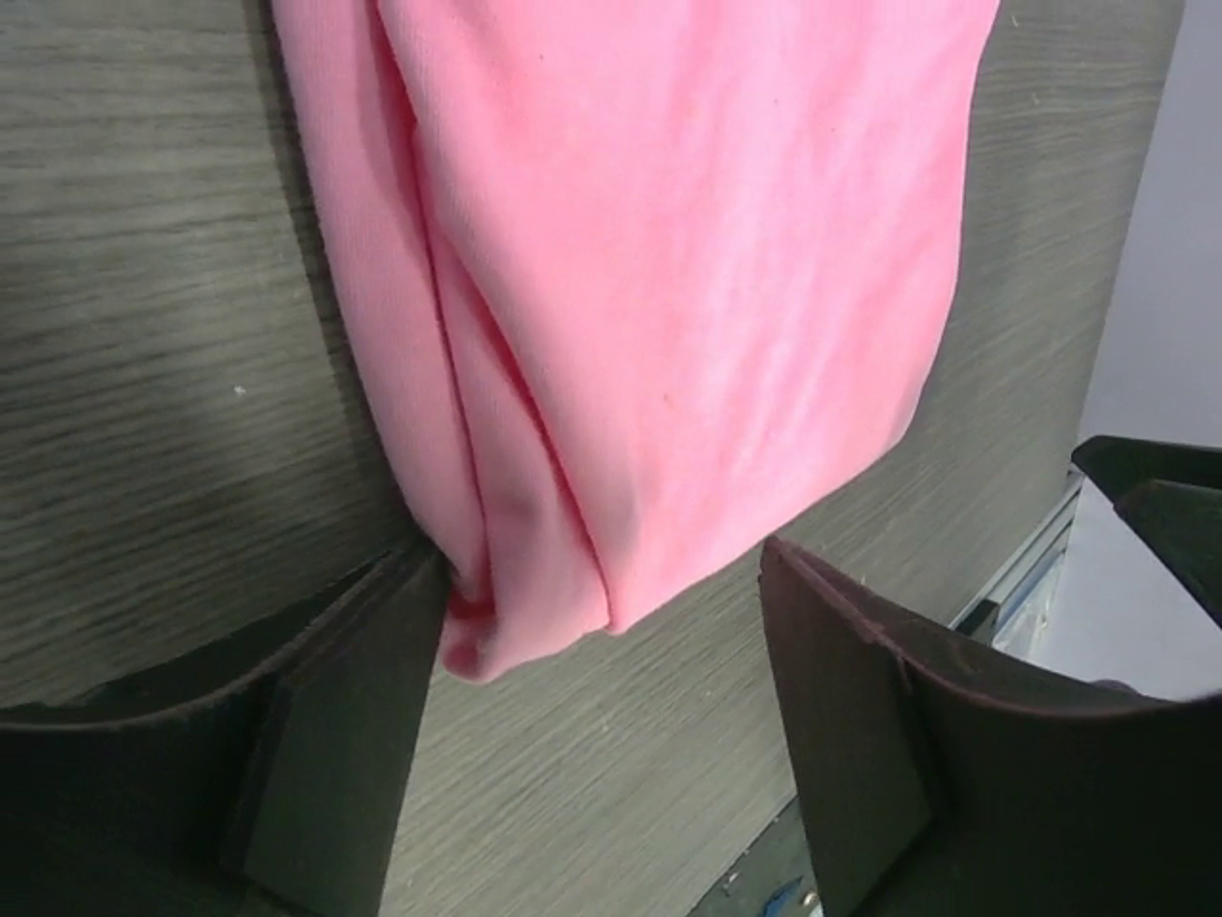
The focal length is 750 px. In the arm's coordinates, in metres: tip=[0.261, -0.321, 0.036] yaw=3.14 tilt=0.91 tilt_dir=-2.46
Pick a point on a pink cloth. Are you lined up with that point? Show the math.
Pink cloth: pixel (642, 239)
Going straight down, the gripper lands at: (586, 549)
Offset right in the picture ≈ 0.016 m
Offset up in the picture ≈ 0.059 m
Picture right, in the arm's axes = (cos(yaw), sin(yaw)) = (cos(3.14), sin(3.14)) = (-1.000, 0.002)
Picture up, in the arm's axes = (-sin(yaw), cos(yaw)) = (-0.002, -1.000)
Move = offset right × picture right + offset up × picture up = 0.016 × (-1.000, 0.002) + 0.059 × (-0.002, -1.000) = (-0.016, -0.059) m
Goal = tip + move = (0.261, -0.321) + (-0.016, -0.059) = (0.245, -0.380) m
Distance to move = √((-0.016)² + (-0.059)²) = 0.061 m
Lined up (within 0.02 m)? 0.061 ≥ 0.02, so no
